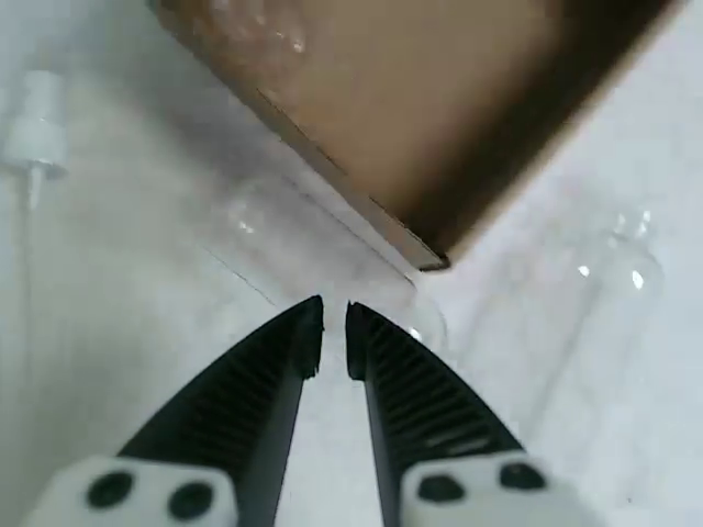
(1) I'd like the distance from the camera to the point at (483, 93). No need to be exact.
Solution: 252 millimeters
(2) I'd like the distance from the camera to the point at (324, 216). No need to be exact.
Solution: 237 millimeters
(3) I'd like the distance from the camera to the point at (43, 121). No need to be exact.
Solution: 233 millimeters
(4) I'd like the distance from the camera to the point at (649, 56). No need to be exact.
Solution: 266 millimeters
(5) I'd like the distance from the camera to the point at (671, 277). No need to be exact.
Solution: 247 millimeters
(6) I'd like the distance from the camera to the point at (345, 411). No need to be exact.
Solution: 229 millimeters
